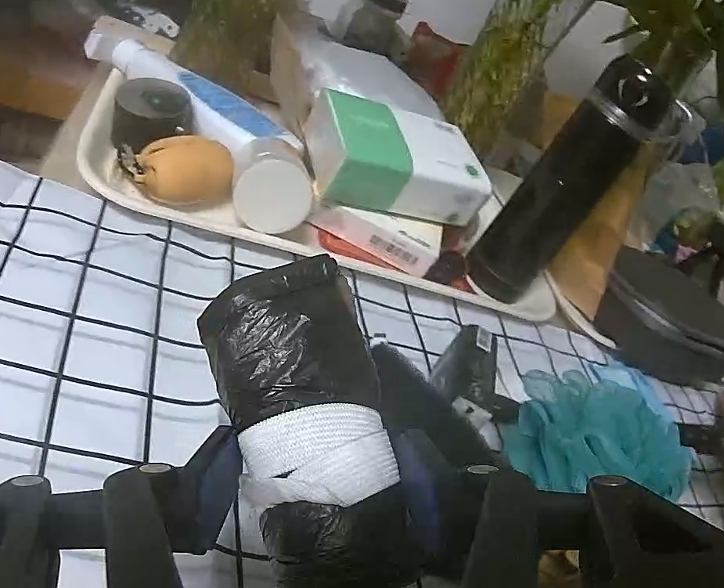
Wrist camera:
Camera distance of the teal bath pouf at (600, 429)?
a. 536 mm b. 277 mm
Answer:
b.
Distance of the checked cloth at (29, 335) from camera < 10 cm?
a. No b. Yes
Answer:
a.
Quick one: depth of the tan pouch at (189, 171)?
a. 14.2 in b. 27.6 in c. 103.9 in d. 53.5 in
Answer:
a.
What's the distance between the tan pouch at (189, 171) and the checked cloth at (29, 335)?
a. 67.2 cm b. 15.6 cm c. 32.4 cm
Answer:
b.
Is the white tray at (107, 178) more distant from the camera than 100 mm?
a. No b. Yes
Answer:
b.
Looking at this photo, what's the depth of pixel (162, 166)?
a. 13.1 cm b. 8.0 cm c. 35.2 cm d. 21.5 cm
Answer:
c.
